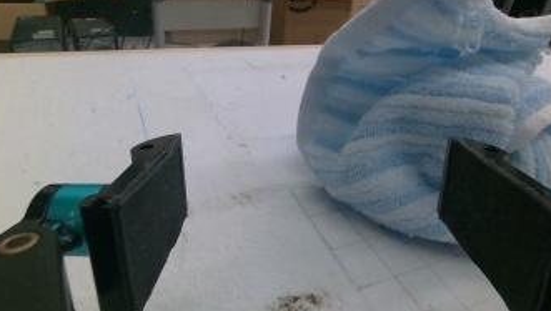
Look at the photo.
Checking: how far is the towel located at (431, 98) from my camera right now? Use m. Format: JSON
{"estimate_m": 0.157}
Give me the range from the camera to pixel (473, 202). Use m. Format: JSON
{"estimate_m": 0.089}
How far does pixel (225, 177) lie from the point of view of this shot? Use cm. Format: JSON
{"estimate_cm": 21.8}
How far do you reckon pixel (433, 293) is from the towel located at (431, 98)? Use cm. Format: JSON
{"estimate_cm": 8.6}
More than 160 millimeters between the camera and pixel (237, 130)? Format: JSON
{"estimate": true}
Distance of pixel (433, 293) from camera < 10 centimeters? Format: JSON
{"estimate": false}
